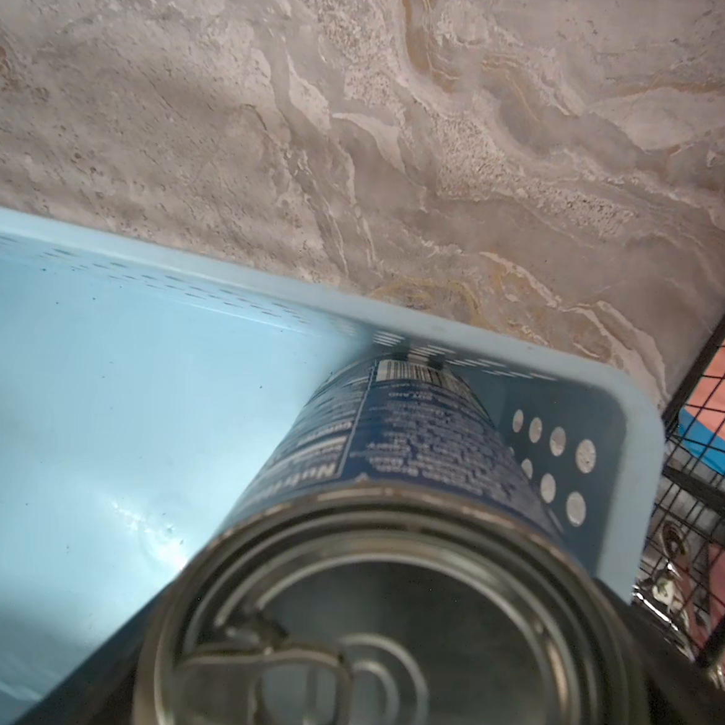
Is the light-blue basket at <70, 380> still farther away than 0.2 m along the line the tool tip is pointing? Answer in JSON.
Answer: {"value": false}
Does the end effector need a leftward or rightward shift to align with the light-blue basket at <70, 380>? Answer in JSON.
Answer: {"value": "left"}
